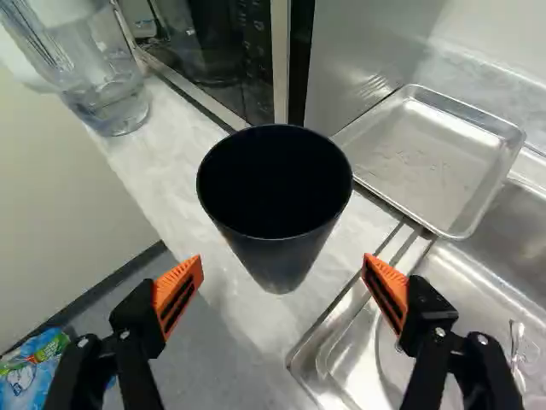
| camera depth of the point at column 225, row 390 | 31 inches |
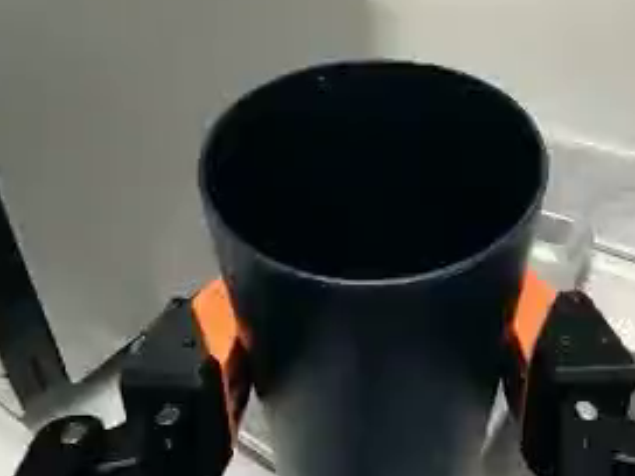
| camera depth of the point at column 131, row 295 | 15 inches |
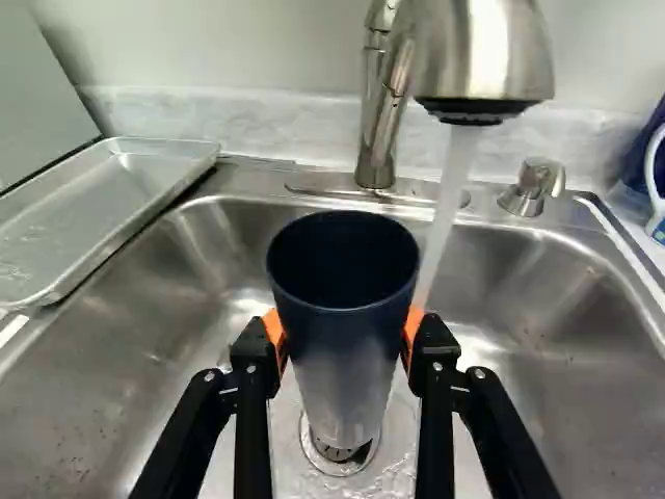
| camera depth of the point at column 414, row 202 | 13 inches |
